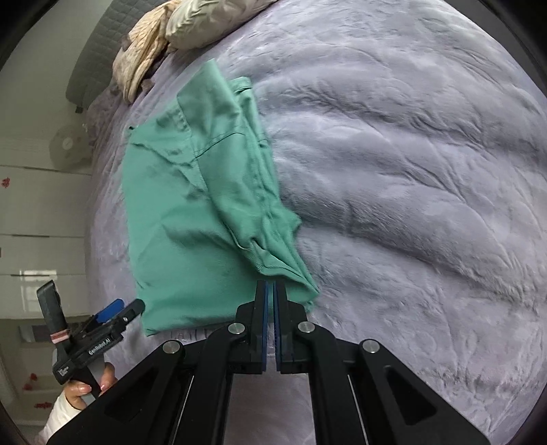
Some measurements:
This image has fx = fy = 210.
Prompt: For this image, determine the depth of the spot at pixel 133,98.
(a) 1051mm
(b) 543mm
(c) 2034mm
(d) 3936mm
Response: b

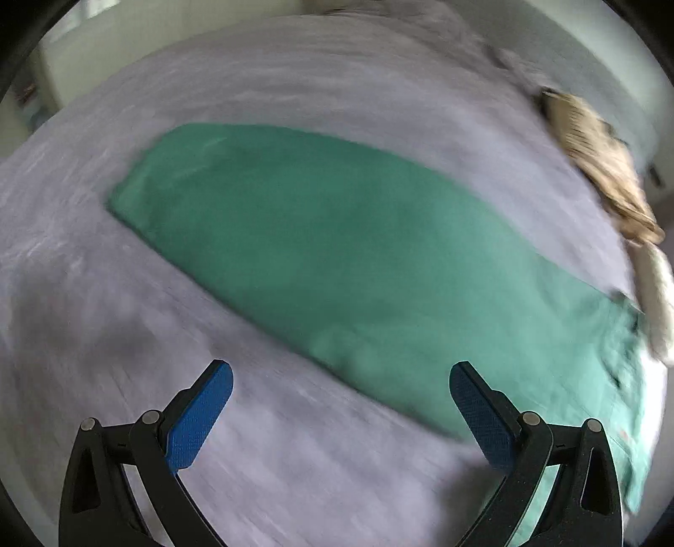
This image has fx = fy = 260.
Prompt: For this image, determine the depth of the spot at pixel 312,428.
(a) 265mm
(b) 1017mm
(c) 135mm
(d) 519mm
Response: c

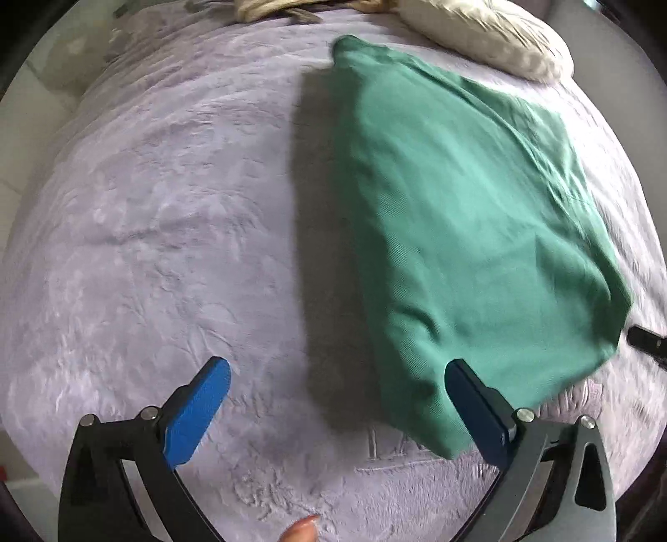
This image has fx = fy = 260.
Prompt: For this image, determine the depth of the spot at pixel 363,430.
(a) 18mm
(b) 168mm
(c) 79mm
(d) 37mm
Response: b

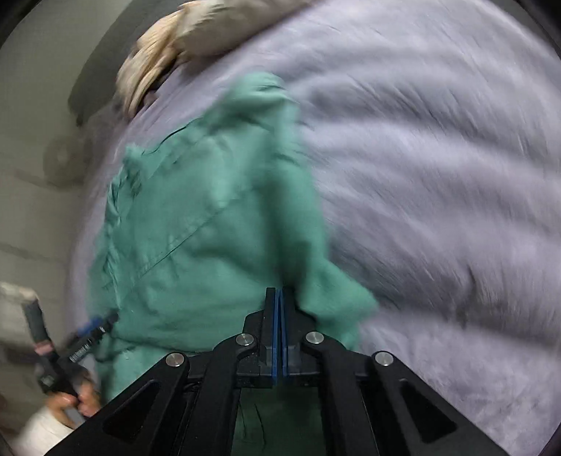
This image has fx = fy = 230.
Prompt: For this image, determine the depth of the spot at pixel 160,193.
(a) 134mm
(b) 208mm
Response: b

